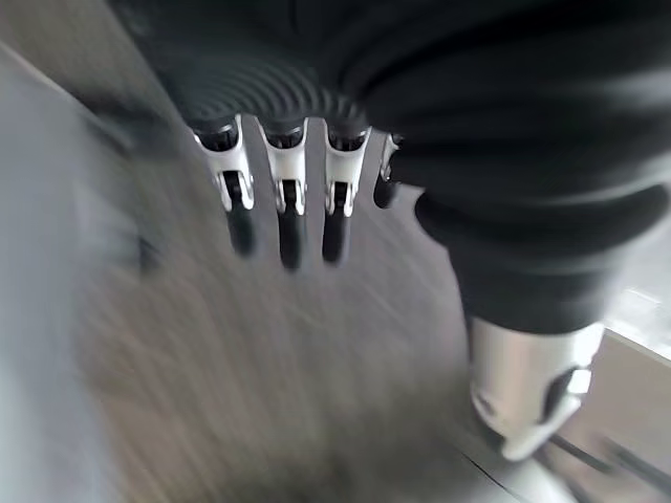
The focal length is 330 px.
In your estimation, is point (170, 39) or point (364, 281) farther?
point (364, 281)

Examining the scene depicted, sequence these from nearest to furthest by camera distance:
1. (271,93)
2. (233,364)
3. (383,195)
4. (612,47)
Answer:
(612,47)
(271,93)
(383,195)
(233,364)

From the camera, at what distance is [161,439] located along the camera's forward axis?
748 mm

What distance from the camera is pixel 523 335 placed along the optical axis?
0.07 m

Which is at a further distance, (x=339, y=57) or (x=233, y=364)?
(x=233, y=364)

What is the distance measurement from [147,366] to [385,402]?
0.61m

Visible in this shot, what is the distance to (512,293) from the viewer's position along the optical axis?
68 millimetres

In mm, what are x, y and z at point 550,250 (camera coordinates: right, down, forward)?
(36, -3, 57)

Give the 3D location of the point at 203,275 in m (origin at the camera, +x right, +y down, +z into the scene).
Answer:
(-0.277, 0.012, 0.651)

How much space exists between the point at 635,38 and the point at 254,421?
90.9 centimetres

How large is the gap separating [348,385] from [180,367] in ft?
1.36

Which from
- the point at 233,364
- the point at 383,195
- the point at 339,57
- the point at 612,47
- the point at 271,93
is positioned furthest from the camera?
the point at 233,364

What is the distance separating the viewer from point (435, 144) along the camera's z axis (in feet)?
0.21

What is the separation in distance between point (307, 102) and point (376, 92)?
1.09 inches

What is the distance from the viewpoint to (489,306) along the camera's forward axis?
74 millimetres

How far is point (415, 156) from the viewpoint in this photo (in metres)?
0.07

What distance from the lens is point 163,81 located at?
0.09 metres

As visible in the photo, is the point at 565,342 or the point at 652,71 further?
the point at 565,342

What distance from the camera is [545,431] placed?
8.4 cm

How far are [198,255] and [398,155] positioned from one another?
0.63 meters

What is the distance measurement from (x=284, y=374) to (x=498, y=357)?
77.9 cm

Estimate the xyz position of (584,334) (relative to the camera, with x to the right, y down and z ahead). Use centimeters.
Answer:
(4.9, 1.3, 6.6)

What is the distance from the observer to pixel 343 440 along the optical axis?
3.034ft
